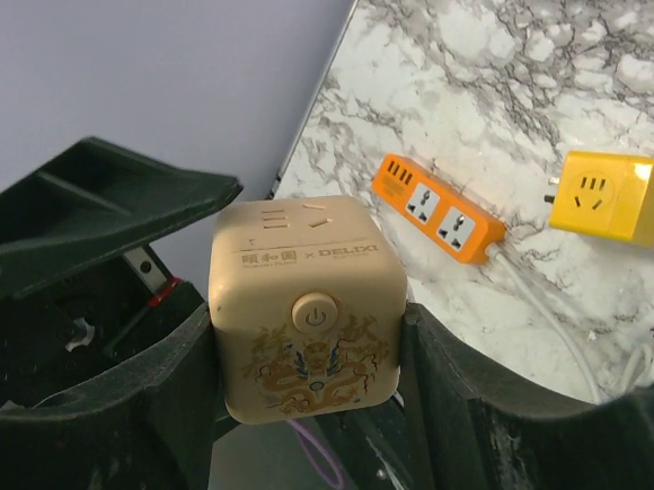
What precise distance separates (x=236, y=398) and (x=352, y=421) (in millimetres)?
37

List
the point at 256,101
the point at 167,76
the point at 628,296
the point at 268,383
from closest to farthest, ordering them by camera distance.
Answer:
the point at 268,383 → the point at 628,296 → the point at 167,76 → the point at 256,101

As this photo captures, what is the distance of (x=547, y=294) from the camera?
1.269 feet

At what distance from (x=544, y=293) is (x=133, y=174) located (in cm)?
35.4

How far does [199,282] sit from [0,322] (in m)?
0.678

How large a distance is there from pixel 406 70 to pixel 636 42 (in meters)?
0.244

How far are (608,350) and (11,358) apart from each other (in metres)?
0.392

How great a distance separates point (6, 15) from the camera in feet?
1.588

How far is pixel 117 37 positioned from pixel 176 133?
0.469ft

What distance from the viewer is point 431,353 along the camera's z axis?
10.1 cm

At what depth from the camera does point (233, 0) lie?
0.585 metres

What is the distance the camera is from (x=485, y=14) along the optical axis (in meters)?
0.456

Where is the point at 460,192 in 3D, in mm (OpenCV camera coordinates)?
(141, -56, 463)

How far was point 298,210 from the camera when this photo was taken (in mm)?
147

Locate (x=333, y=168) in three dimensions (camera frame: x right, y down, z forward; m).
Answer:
(0.009, -0.107, 0.622)

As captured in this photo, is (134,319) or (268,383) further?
(134,319)

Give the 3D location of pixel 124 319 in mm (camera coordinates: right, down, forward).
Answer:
(-98, 36, 215)

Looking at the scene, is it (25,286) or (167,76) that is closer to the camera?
(25,286)

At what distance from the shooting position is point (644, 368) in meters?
0.319

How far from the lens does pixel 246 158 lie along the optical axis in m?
0.732

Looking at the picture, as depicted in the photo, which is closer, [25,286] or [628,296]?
[25,286]

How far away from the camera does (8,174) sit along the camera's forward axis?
0.570 metres

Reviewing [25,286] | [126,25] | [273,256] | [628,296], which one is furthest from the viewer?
[126,25]
